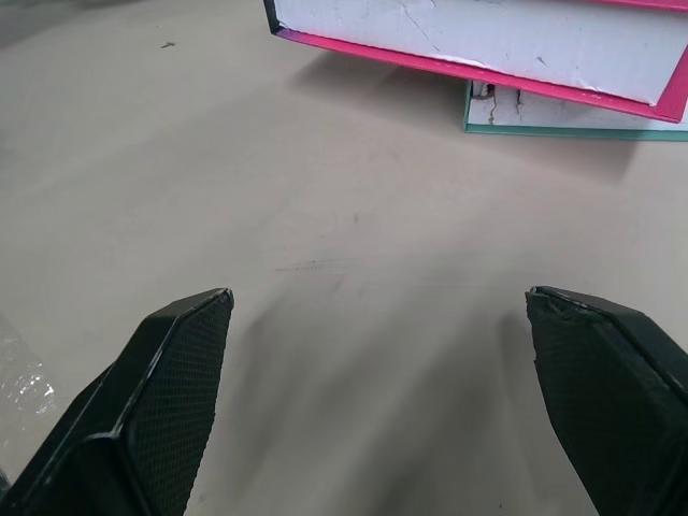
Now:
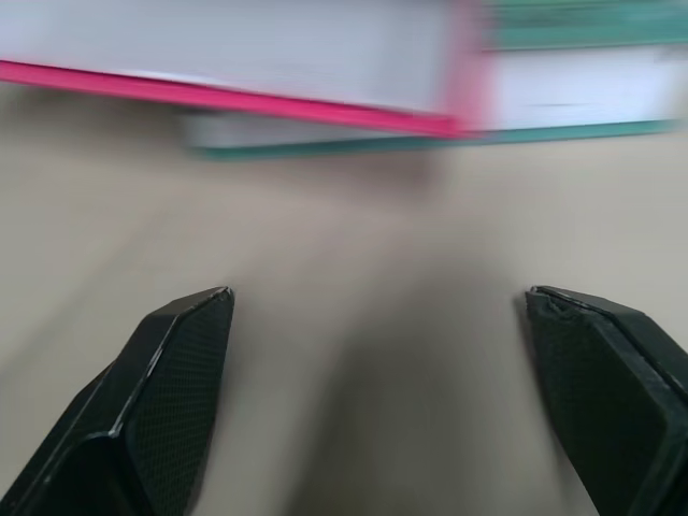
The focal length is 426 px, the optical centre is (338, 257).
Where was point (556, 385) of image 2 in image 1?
on the gripper
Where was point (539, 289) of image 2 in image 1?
on the gripper
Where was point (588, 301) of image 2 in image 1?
on the gripper
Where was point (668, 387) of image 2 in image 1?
on the gripper
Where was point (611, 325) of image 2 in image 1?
on the gripper
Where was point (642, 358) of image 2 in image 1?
on the gripper
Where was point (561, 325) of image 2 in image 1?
on the gripper
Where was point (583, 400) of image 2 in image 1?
on the gripper
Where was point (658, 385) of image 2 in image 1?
on the gripper
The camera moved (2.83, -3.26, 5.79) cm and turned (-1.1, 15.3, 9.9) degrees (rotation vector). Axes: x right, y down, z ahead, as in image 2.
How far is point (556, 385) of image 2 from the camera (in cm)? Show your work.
Match in image 1: it moves with the camera, so can't triangulate
Estimated depth ≈ 8.1 cm
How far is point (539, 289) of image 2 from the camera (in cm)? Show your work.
Match in image 1: it moves with the camera, so can't triangulate
Estimated depth ≈ 9.0 cm
